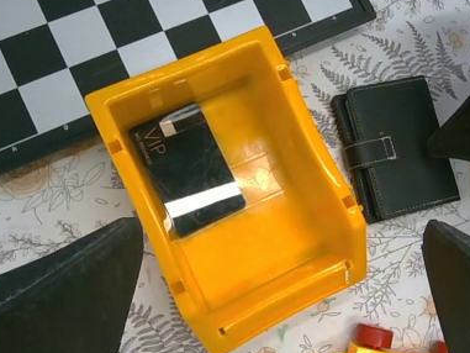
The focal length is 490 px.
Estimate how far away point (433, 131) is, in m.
0.382
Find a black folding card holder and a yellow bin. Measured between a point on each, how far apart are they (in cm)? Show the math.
Black folding card holder: at (386, 120), depth ≈ 37.5 cm
Yellow bin: at (265, 262), depth ≈ 35.7 cm
Offset across the image ≈ 14.1 cm
Depth offset = 37.5 − 35.7 = 1.8 cm
Distance = √(offset across the image² + depth offset²) = √(14.1² + 1.8²) = 14.2 cm
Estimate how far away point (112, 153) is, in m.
0.277
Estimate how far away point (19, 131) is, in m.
0.323
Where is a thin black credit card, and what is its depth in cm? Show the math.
Location: (196, 188)
Opposite edges: (163, 116), (213, 222)
Span in the image = √((213 − 163)² + (222 − 116)²) = 117 px
True span ≈ 8.5 cm
Depth = focal length × true span ÷ span in the image = 490 × 8.5 ÷ 117 = 35.6 cm
